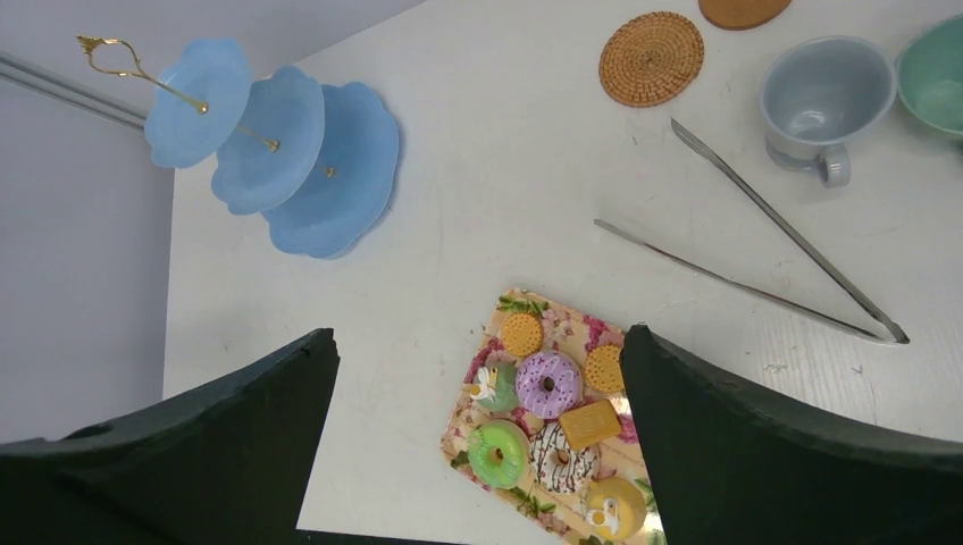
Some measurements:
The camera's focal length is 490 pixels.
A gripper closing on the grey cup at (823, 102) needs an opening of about 8.9 centimeters.
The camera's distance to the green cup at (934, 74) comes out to 40.2 centimeters.
